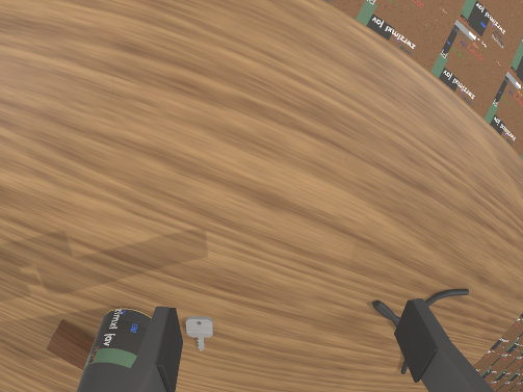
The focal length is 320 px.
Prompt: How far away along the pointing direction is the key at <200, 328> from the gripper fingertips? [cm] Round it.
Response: 9 cm along the approach axis.

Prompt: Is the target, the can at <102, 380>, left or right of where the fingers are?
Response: I'd say left.

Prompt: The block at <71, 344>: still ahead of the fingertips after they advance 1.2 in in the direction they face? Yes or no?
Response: yes

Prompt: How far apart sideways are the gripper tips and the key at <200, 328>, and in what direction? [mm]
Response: 58 mm to the left, approximately.

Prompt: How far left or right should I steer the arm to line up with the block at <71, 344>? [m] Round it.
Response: Around 0.17 m to the left.

